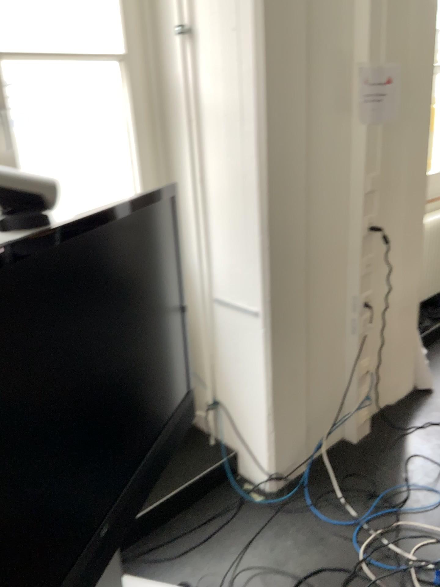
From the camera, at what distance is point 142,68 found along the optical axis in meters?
1.98

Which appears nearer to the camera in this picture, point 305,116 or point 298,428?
point 305,116

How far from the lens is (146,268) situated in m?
1.39

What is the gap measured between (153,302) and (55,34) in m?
1.07

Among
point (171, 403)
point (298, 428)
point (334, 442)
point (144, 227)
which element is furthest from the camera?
point (334, 442)

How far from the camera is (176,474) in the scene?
210 centimetres

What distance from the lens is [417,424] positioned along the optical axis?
101 inches

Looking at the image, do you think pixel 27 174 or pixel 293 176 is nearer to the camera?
pixel 27 174

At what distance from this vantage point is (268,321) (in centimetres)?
192

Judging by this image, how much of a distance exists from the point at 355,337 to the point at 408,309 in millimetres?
534

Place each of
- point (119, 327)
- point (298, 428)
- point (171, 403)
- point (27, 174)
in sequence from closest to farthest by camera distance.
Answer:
point (27, 174), point (119, 327), point (171, 403), point (298, 428)

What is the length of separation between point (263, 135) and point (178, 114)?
0.42m

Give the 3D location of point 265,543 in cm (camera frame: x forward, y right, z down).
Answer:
(193, 18, 100)

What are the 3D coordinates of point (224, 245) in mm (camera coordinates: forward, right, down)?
(1966, 22, -166)

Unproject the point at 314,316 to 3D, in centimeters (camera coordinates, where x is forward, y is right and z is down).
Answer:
(218, 42, 13)

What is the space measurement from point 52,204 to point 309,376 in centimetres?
158

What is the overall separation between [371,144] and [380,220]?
17.0 inches

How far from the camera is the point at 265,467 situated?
7.11 feet

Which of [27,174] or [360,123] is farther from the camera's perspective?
[360,123]

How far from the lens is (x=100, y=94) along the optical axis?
2109 mm

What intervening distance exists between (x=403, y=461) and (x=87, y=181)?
6.36 ft

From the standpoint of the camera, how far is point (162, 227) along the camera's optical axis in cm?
149

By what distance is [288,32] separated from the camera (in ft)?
5.52
